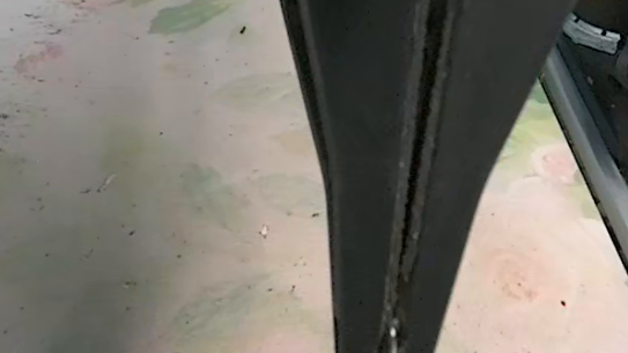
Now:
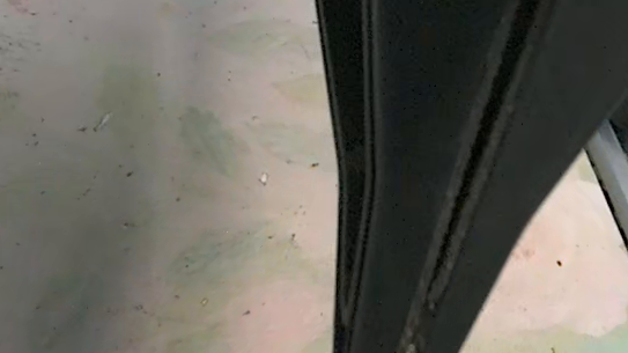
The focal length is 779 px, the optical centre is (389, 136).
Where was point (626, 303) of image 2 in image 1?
out of view
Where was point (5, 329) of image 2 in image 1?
out of view
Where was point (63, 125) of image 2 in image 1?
[66, 188]
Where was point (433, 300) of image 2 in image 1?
moved
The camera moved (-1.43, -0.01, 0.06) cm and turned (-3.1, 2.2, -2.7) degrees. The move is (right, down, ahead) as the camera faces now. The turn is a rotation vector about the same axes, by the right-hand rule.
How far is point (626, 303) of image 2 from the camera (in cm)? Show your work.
In image 1: out of view, so can't triangulate
Depth by eye ≈ 31.4 cm
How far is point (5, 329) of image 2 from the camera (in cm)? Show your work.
In image 1: out of view, so can't triangulate
Depth by eye ≈ 28.0 cm
